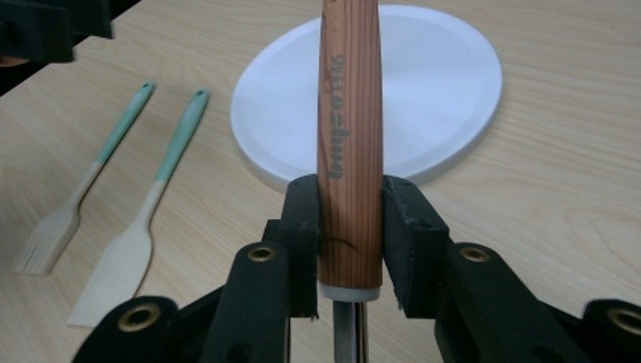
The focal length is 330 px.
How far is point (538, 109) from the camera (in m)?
0.219
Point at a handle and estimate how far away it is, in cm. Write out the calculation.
Pixel: (348, 114)
Endpoints: (318, 145), (381, 145)
Span in the image = 381 - 318 = 63 px
Real span ≈ 1.7 cm
Depth = focal length × real span / span in the image = 330 × 1.7 / 63 = 8.9 cm
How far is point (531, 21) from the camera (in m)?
0.269
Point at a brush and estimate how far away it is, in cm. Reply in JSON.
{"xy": [62, 224], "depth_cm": 24.6}
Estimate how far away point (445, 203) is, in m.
0.195
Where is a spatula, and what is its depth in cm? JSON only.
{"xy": [142, 233], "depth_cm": 23.0}
